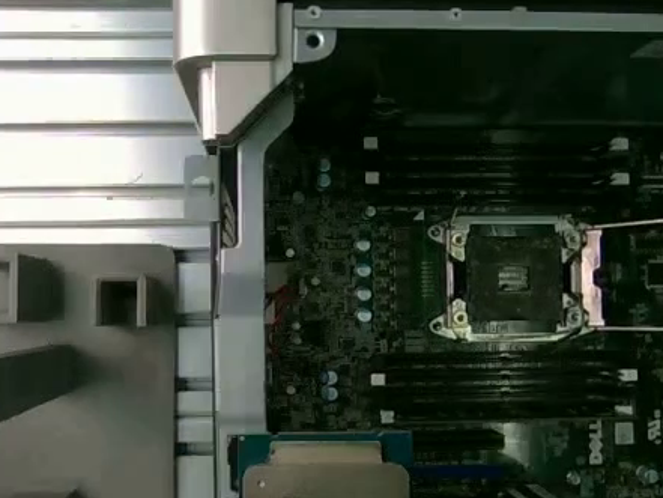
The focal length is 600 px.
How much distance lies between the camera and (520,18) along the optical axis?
0.728ft

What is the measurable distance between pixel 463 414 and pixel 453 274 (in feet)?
0.274

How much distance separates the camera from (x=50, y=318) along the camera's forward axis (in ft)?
1.139

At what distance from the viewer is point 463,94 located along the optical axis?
319 mm

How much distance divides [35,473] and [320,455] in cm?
26.8

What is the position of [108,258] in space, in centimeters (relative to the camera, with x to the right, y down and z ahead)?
(-13.6, 0.5, 35.5)

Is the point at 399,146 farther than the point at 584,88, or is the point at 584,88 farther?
the point at 399,146

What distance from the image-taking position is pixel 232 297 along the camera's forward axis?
0.205 metres

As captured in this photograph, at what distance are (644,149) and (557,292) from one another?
0.106 meters

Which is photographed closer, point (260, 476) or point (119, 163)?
point (260, 476)

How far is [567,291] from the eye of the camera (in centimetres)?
36.7

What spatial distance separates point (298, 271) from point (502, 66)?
15.5 centimetres

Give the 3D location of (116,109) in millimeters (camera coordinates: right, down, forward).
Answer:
(-134, -87, 370)

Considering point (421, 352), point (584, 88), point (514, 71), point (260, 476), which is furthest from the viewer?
point (421, 352)

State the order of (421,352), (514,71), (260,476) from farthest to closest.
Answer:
1. (421,352)
2. (514,71)
3. (260,476)

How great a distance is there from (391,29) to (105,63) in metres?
0.227

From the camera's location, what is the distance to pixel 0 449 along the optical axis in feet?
1.104

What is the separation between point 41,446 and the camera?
339 mm

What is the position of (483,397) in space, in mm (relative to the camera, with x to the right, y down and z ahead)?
(90, 89, 358)

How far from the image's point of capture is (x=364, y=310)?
34.8 centimetres

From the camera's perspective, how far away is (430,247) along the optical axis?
36.3 centimetres

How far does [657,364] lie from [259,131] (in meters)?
0.296

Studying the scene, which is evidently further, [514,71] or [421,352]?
[421,352]
